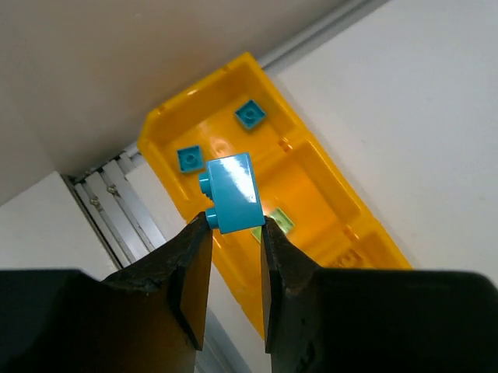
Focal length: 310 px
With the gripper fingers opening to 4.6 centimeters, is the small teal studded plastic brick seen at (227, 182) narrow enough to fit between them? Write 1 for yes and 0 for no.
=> 1
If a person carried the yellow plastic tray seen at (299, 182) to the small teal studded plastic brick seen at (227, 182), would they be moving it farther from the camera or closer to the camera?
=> closer
